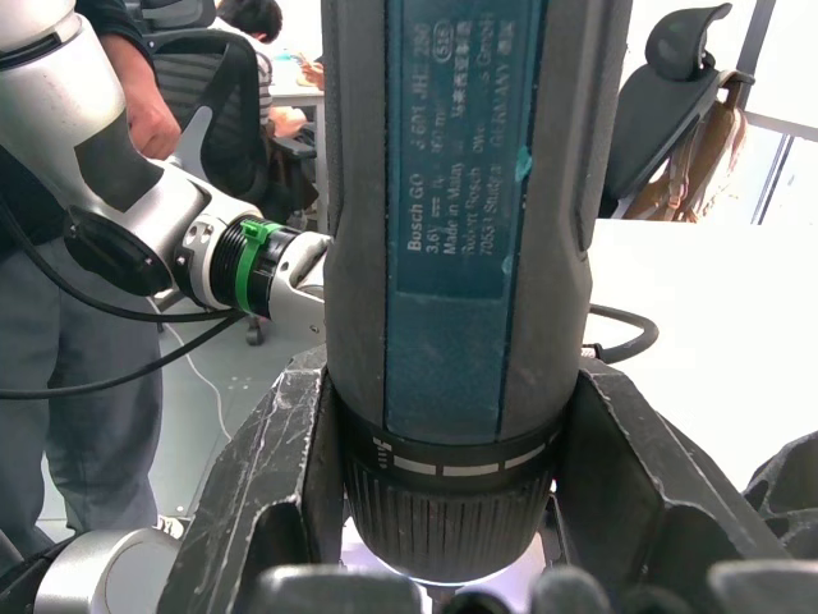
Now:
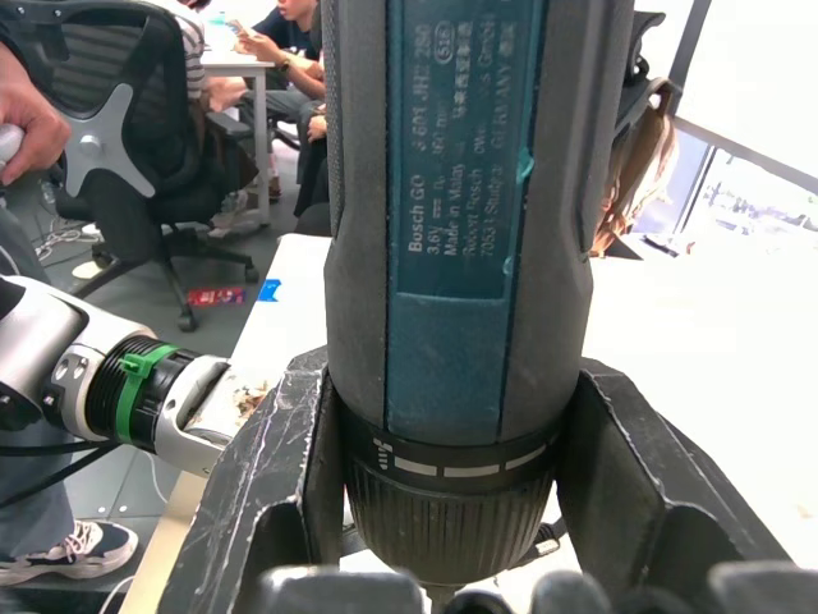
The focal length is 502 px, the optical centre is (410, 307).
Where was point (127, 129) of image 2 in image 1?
[205, 150]
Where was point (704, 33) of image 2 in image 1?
[774, 20]
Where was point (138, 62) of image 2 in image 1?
[218, 86]
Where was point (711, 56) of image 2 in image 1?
[783, 41]
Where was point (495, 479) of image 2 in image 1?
on the gripper
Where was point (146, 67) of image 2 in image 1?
[224, 90]
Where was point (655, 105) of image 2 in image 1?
[721, 99]
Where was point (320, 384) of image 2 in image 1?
on the gripper
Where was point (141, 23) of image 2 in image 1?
[221, 50]
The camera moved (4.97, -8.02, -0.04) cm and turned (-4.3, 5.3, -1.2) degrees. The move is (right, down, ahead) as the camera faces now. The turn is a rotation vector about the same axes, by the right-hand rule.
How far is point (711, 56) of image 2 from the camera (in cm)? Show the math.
Same point in image 1: (783, 41)
Lens distortion: small
Without the rotation = (783, 41) rotated by (4.3, -5.3, 1.2) degrees = (734, 17)
Disparity in y = 17 - 56 = -39 px
Pixels from centre = 17 - 307 = -290 px
Depth = (focal length * move down - pixels from centre * move ahead) / disparity = (502 * (-8.02) - (-290) * (-0.04)) / (-39) = (-4026.04 - 11.6) / (-39) = -4037.64 / (-39) = 103.5 cm
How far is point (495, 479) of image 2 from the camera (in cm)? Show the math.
Same point in image 1: it moves with the camera, so can't triangulate
Depth ≈ 7.2 cm
